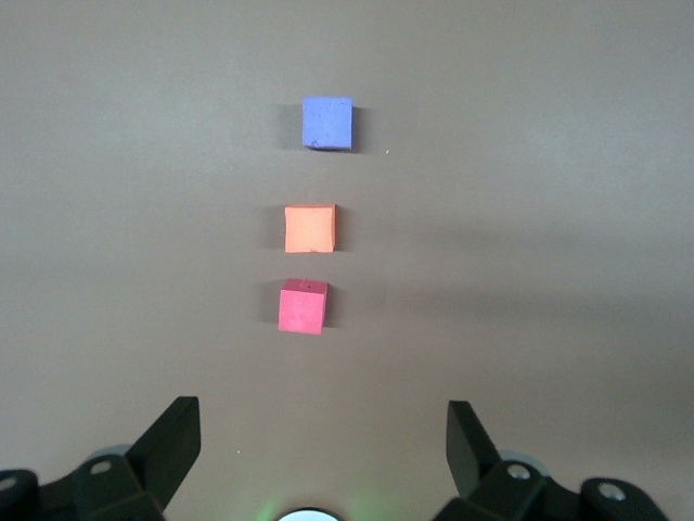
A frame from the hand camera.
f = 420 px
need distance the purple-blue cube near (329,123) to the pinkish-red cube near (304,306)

0.242 meters

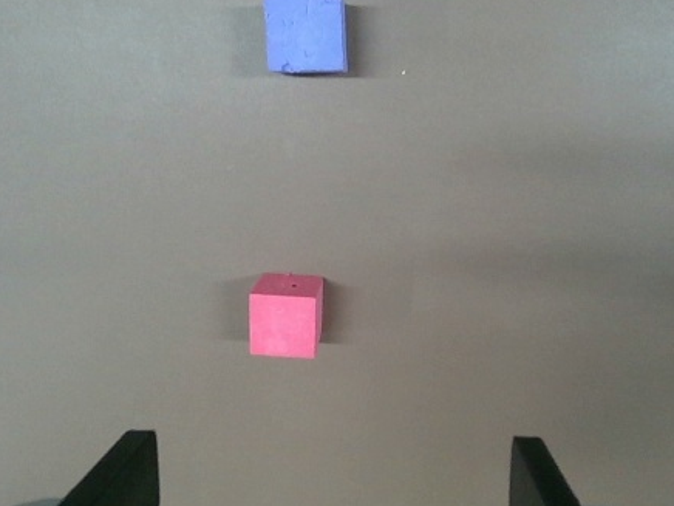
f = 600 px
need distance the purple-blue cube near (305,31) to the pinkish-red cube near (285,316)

0.242 meters

